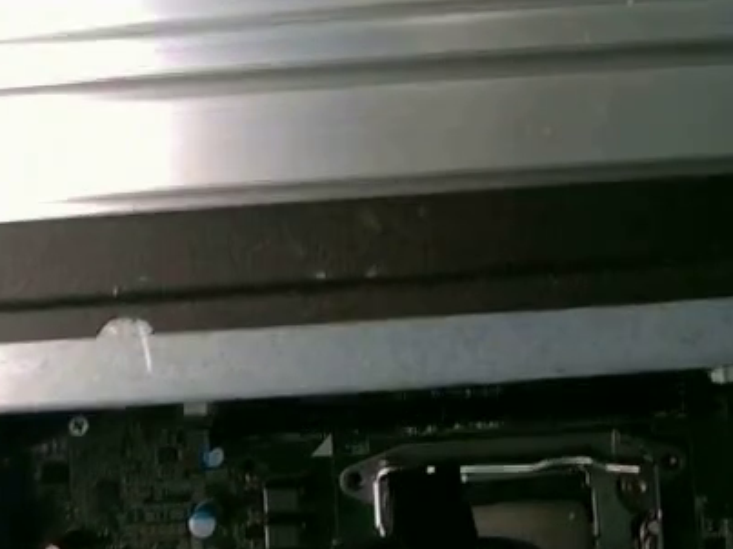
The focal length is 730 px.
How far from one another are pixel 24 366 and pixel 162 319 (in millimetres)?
14

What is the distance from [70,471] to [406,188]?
0.459ft

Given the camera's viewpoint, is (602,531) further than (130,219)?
Yes

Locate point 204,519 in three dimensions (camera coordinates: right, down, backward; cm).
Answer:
(-4.6, 7.0, -21.4)

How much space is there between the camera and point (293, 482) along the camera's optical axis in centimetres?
22.1

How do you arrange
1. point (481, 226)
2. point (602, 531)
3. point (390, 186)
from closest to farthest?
1. point (481, 226)
2. point (602, 531)
3. point (390, 186)

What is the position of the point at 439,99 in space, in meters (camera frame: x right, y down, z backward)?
(0.025, -0.061, -0.245)

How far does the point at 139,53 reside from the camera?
0.245m

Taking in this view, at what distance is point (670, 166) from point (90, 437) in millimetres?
209

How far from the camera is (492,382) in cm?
6.9

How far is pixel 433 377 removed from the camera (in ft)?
0.228

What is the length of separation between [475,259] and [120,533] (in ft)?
0.637

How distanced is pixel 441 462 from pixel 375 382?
0.507 feet

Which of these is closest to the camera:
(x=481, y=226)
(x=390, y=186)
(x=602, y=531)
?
(x=481, y=226)

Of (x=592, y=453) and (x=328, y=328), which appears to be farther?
(x=592, y=453)

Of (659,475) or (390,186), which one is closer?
(659,475)

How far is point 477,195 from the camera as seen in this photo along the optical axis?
0.220ft

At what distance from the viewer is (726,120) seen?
0.797 feet

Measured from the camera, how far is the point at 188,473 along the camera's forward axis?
222 millimetres

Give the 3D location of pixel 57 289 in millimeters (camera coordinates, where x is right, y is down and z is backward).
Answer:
(-29, 1, -70)

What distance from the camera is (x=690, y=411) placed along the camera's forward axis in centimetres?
21.6

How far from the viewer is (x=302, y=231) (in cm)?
6.8

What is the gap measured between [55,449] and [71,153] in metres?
0.097
